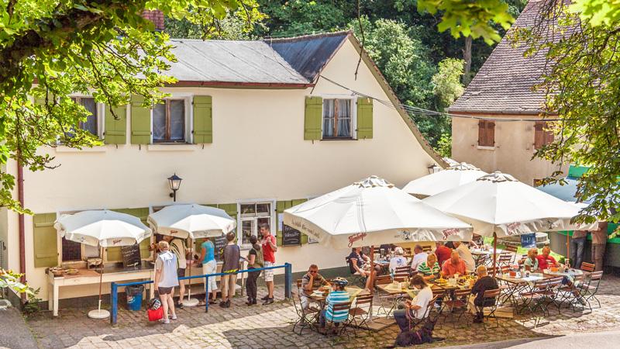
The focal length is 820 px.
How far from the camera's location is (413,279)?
13.8m

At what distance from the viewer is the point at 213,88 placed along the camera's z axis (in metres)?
18.8

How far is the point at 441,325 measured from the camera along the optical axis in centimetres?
1548

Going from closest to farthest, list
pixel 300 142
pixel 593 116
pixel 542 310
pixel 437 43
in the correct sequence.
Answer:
pixel 593 116
pixel 542 310
pixel 300 142
pixel 437 43

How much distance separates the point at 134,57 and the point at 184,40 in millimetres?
9836

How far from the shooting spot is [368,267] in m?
18.9

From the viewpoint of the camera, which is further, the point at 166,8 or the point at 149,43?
the point at 149,43

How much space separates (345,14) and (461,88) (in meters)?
8.32

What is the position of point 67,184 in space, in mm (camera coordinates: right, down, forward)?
(-5067, 219, 17203)

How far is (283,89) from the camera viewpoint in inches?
773

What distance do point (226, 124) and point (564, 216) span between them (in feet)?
25.8

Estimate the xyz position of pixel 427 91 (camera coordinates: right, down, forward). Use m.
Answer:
(5.16, -3.66, 36.12)

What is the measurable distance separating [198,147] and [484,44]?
27.0 metres

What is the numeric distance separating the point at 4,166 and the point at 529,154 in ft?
60.8

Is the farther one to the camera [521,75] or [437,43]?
[437,43]

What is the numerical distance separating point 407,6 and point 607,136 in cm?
3202

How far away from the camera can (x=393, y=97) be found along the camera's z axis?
835 inches

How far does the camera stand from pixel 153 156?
1822 cm

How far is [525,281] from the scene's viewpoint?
1620 centimetres

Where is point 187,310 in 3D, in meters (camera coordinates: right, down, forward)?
(-2.49, 2.77, 16.75)

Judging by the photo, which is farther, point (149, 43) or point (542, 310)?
point (542, 310)

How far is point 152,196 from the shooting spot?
18188mm

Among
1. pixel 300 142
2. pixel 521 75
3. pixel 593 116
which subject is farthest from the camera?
pixel 521 75
